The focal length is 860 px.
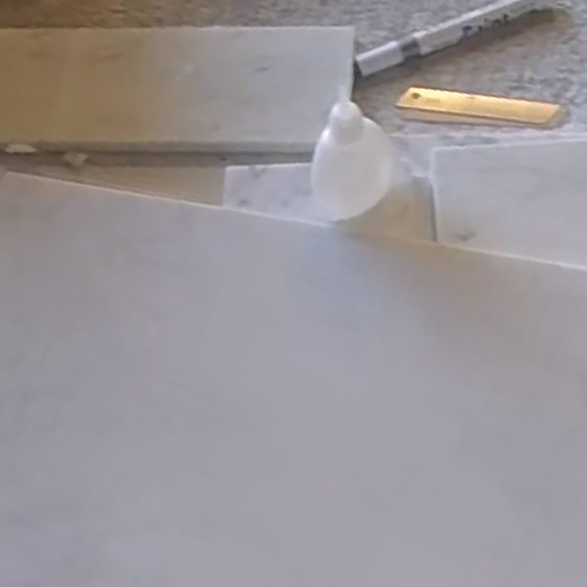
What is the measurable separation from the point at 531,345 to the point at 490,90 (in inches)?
8.30

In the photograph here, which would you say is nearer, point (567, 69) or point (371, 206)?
point (371, 206)

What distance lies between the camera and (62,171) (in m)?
0.540

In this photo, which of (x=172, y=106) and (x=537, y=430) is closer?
(x=537, y=430)

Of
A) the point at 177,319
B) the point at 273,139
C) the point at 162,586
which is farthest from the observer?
the point at 273,139

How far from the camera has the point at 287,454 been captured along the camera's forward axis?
0.395 m

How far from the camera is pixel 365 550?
1.236ft

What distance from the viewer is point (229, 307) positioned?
0.421 m

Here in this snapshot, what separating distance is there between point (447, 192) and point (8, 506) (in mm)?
261

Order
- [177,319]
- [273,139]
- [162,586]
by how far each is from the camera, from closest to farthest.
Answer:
[162,586] < [177,319] < [273,139]

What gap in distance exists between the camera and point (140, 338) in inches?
16.68

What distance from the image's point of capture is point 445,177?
0.450m

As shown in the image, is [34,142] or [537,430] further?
[34,142]

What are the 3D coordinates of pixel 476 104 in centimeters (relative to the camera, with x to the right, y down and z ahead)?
(11.8, -12.2, 53.9)

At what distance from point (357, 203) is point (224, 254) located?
0.235 ft

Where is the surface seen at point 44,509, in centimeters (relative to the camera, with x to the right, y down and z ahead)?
(-11.1, 9.6, 40.1)

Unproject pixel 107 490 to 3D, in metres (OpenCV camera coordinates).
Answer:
(-0.083, 0.088, 0.399)

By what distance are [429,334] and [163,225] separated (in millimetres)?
149

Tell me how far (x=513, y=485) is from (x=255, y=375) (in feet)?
0.415

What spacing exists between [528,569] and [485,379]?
83 millimetres

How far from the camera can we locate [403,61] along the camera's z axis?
54.8 cm

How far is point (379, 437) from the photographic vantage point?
393mm

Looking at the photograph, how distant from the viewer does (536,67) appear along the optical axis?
21.30 inches
